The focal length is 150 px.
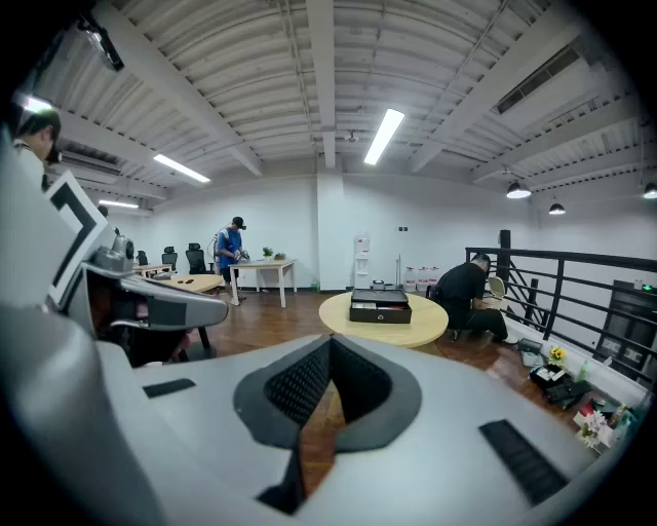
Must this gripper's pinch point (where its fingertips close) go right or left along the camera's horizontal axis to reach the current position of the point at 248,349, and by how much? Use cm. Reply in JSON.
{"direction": "left", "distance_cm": 82.8}

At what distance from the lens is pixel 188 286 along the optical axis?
37.71 inches

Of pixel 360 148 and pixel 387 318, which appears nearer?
pixel 387 318

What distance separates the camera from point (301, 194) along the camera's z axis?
128.51 inches

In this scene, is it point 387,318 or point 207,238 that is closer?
point 387,318

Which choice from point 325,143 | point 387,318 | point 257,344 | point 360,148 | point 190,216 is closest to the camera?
point 387,318

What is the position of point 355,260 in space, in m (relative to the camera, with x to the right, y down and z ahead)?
(0.545, -0.021, 3.116)

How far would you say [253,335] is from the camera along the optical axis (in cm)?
166.7

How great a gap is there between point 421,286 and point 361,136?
3275mm

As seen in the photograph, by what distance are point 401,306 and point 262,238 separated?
340.7 centimetres

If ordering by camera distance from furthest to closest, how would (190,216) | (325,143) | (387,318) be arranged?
(190,216) → (325,143) → (387,318)

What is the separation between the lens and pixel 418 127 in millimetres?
1902

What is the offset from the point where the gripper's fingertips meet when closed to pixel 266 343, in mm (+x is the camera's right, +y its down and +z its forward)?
(-684, 856, 1424)

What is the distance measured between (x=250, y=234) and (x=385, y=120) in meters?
3.346

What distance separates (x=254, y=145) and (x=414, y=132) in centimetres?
295.4

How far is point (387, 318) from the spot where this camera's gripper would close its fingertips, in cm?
52.9

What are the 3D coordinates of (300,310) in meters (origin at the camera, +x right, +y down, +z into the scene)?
(-0.465, 0.801, 2.430)

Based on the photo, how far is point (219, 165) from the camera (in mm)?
2900

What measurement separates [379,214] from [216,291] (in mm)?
4069

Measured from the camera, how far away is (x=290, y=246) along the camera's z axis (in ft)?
11.116

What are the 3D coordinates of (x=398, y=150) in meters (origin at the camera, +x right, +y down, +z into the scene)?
(1.461, -2.321, 2.677)

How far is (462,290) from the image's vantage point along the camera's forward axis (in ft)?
3.996

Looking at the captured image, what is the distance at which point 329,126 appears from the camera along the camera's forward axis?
1721mm

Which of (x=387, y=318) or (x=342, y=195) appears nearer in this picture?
(x=387, y=318)

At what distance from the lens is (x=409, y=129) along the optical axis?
2001 mm

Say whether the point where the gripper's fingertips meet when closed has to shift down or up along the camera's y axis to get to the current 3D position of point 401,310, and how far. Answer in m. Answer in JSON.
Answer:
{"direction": "down", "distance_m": 0.133}

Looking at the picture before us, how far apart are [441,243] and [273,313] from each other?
12.556 feet
